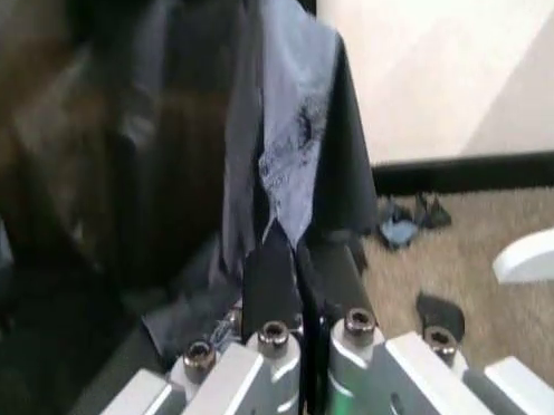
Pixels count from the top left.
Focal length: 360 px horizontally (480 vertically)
the point at (486, 312) range from camera - 49.6 cm.
the point at (379, 59) depth - 50.6 cm.
the point at (369, 69) depth (from camera) - 51.3 cm.
the point at (443, 16) camera distance - 47.8 cm.
the point at (488, 131) camera distance - 56.7 cm.
camera proximity the point at (390, 196) vs the point at (499, 68) - The point at (499, 68).
true distance the point at (488, 131) to the point at (499, 68) - 7.7 cm.
